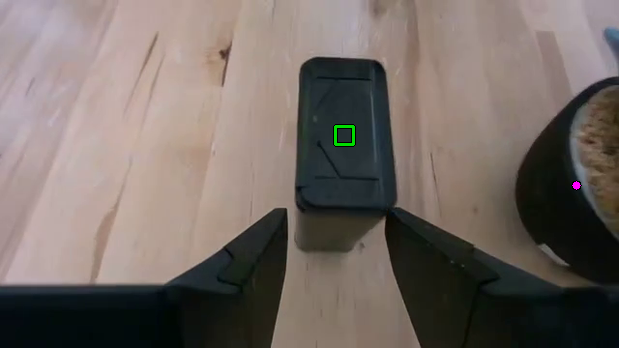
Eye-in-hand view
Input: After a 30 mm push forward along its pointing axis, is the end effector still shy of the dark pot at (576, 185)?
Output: no
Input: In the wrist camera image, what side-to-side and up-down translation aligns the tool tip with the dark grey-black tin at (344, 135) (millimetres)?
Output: right 1 mm, up 32 mm
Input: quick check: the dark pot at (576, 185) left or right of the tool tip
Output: right
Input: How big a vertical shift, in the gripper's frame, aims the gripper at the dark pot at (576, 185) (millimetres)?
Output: up 9 mm
